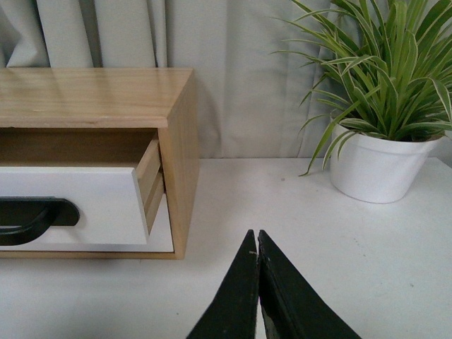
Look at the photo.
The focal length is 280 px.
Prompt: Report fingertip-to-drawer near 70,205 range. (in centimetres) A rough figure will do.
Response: 19 centimeters.

